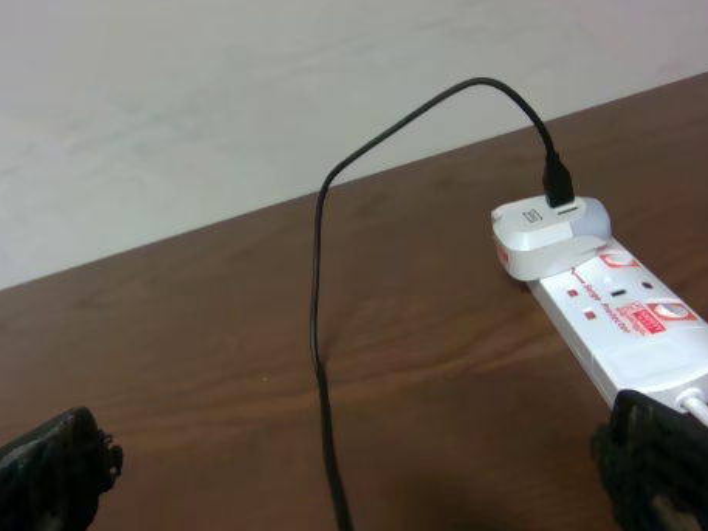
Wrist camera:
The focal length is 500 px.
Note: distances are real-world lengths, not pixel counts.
The estimated distance from the spot at column 113, row 341 to the spot at column 180, row 463 is 19.1 cm.
Given the spot at column 113, row 341 and the spot at column 180, row 463, the farther one from the lens is the spot at column 113, row 341.
Relative to the camera, the spot at column 53, row 401 sits at a depth of 41.3 cm.
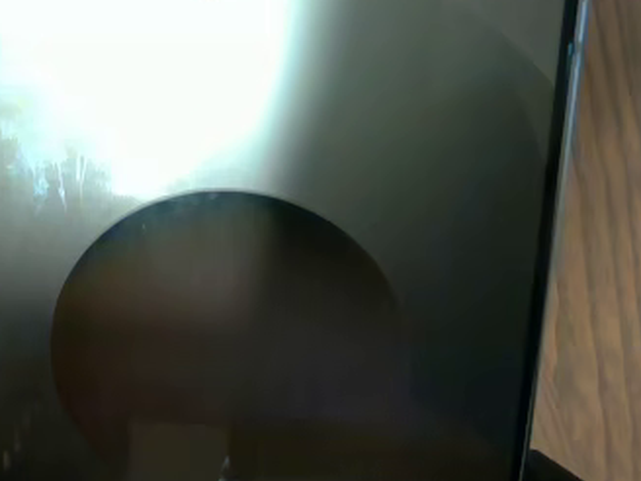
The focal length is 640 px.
The estimated distance from the spot at column 430, row 261 to the spot at column 364, row 274 is 0.8 cm.
Relative to the camera, the spot at column 8, row 120 sits at a depth of 6.5 cm.
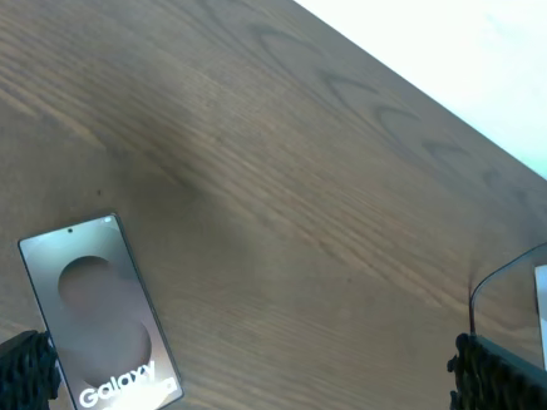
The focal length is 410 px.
The estimated distance from the spot at column 297, row 255 to the spot at column 207, row 67 is 23.2 cm.
Relative to the camera, the spot at column 207, row 67 sits at a depth of 45.9 cm.
